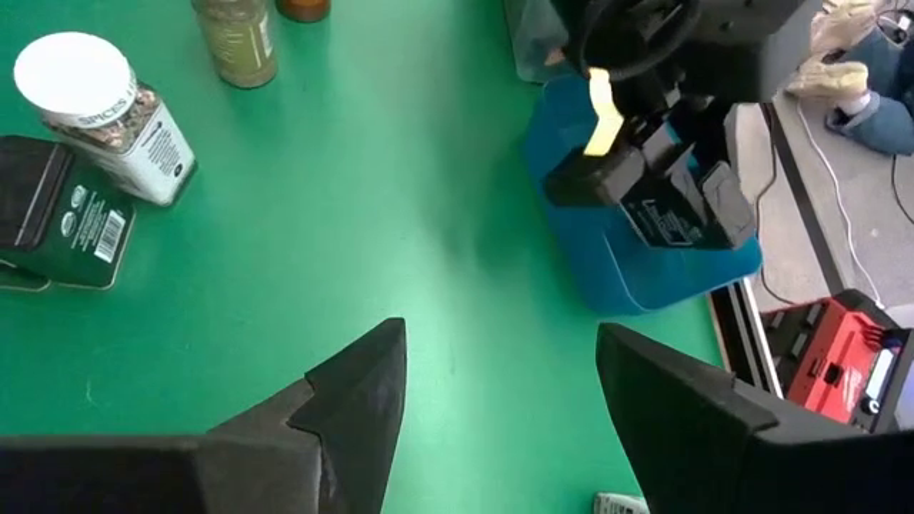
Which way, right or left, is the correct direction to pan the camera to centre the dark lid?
left
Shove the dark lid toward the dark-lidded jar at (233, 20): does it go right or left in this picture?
right
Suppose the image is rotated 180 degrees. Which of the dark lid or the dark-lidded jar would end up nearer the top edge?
the dark lid
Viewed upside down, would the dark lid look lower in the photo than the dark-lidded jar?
no
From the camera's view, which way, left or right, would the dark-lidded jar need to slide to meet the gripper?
right
